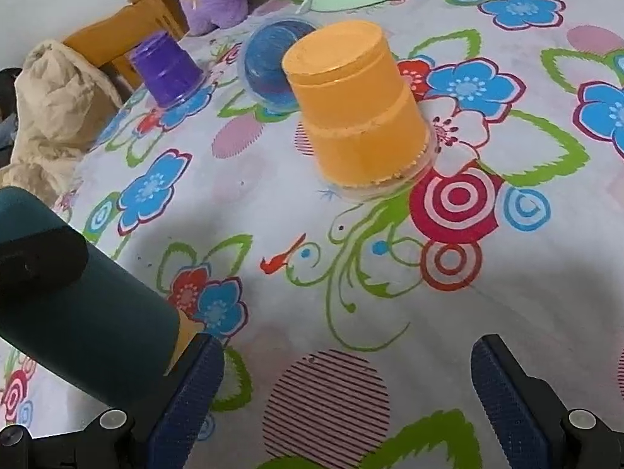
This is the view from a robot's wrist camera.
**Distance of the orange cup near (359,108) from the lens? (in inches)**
About 7.0 inches from the camera.

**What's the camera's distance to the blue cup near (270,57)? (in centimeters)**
28.1 centimeters or so.

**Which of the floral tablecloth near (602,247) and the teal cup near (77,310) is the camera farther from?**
That's the floral tablecloth.

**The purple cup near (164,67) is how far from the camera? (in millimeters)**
It's roughly 362 millimeters from the lens.

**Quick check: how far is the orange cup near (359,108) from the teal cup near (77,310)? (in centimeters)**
About 14.8 centimeters apart.

